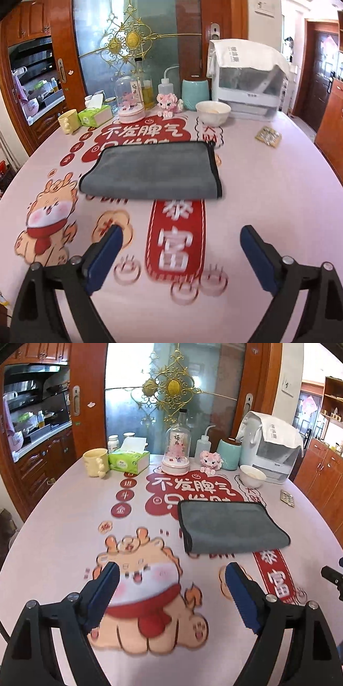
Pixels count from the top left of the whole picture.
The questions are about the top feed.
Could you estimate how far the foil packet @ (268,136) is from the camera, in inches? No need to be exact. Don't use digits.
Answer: seventeen inches
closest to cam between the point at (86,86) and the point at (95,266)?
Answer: the point at (95,266)
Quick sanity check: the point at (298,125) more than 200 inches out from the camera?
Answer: no
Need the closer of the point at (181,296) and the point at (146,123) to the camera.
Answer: the point at (181,296)
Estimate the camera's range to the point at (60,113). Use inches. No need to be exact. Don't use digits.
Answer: fifty-five inches
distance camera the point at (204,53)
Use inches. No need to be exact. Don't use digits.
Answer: twenty-one inches
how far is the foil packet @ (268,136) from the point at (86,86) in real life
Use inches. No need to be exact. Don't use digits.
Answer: thirty-four inches
